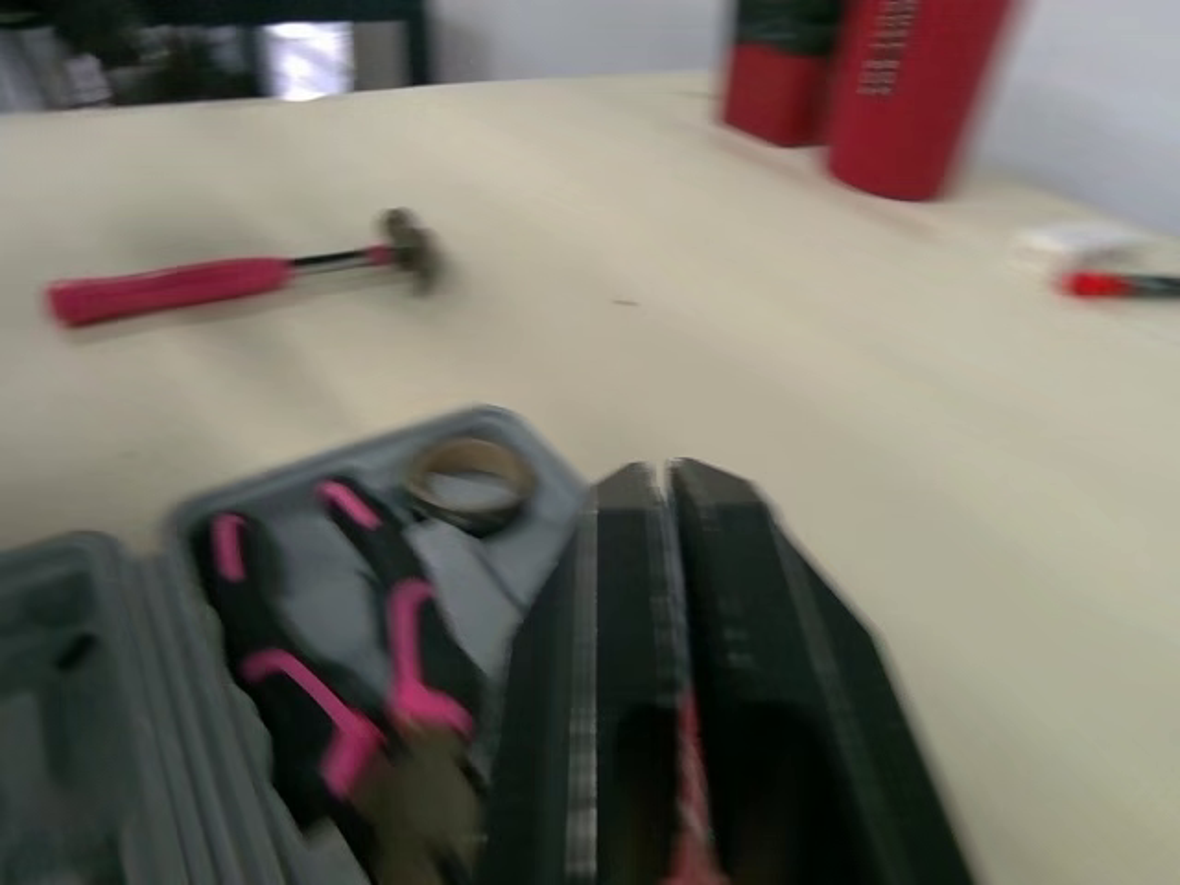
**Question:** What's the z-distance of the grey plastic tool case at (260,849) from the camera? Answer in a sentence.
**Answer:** Seen from the camera, the grey plastic tool case at (260,849) lies at a depth of 14.2 cm.

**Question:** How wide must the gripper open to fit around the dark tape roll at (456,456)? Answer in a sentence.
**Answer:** The real-world width of the dark tape roll at (456,456) is close to 4.0 cm.

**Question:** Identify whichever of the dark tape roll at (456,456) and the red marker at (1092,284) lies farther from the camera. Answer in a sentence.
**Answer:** In this photo, of the dark tape roll at (456,456) and the red marker at (1092,284), the more distant one is the red marker.

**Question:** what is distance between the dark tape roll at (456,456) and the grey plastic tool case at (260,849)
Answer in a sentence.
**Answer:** The distance from the dark tape roll at (456,456) to the grey plastic tool case at (260,849) is 12.4 cm.

